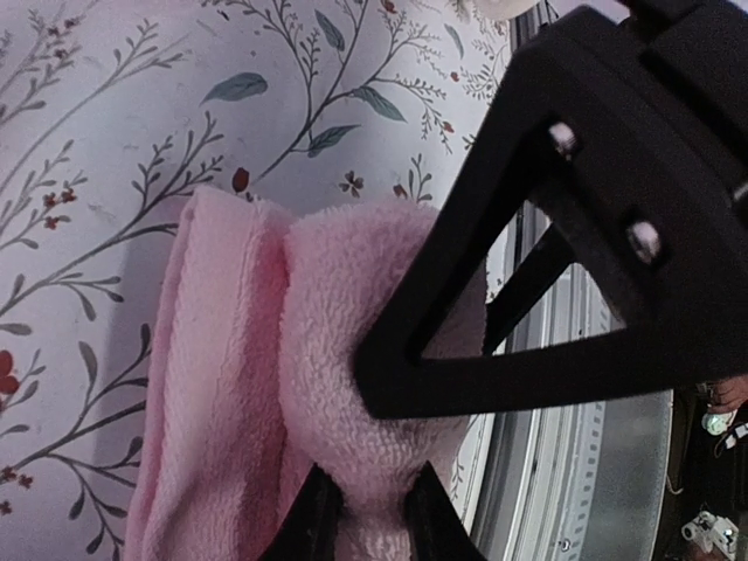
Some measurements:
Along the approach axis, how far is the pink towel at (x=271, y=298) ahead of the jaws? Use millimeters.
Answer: around 25 millimeters
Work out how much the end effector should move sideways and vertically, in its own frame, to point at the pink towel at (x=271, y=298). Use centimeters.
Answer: left: 2.6 centimeters, up: 3.9 centimeters
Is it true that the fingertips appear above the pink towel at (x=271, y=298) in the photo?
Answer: no
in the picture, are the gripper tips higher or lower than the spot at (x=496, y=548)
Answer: higher
